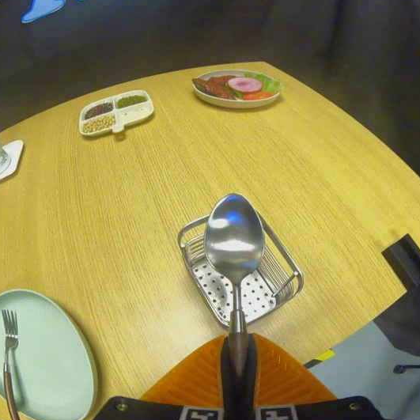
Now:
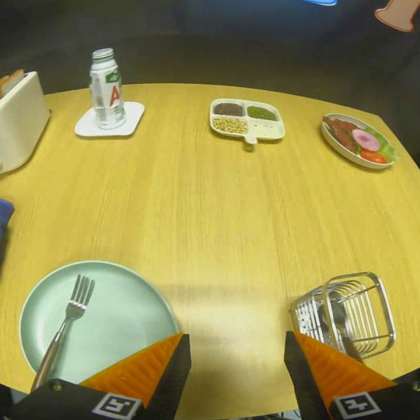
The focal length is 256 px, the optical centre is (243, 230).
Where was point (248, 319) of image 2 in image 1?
[153, 304]
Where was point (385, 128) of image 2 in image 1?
[268, 67]
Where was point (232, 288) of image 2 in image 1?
[127, 275]
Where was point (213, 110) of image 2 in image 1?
[83, 117]
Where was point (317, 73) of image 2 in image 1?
[175, 45]
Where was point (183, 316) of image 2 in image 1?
[86, 315]
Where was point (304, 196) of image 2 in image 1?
[180, 159]
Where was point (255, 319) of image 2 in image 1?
[159, 301]
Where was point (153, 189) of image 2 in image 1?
[41, 209]
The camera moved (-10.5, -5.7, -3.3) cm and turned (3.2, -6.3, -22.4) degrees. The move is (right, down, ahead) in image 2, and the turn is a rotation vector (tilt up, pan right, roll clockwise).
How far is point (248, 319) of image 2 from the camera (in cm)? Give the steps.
Match in image 1: (153, 304)
Lens distortion: too large to triangulate
Depth by eye: about 28.8 cm
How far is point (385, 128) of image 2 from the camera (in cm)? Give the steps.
Match in image 1: (268, 67)
Lens distortion: too large to triangulate
Depth by eye: about 61.5 cm
